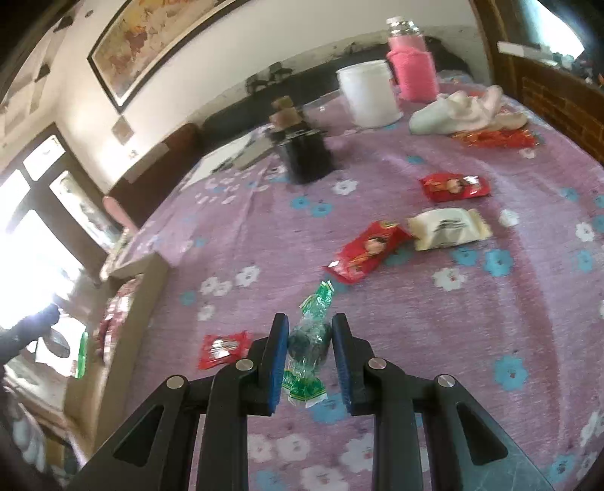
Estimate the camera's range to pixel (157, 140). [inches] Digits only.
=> 66.1
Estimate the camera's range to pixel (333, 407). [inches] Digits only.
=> 4.4
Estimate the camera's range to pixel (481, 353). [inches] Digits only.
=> 3.7
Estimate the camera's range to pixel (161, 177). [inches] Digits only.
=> 49.3
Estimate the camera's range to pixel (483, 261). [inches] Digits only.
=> 4.9
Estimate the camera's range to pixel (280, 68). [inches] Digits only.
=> 43.1
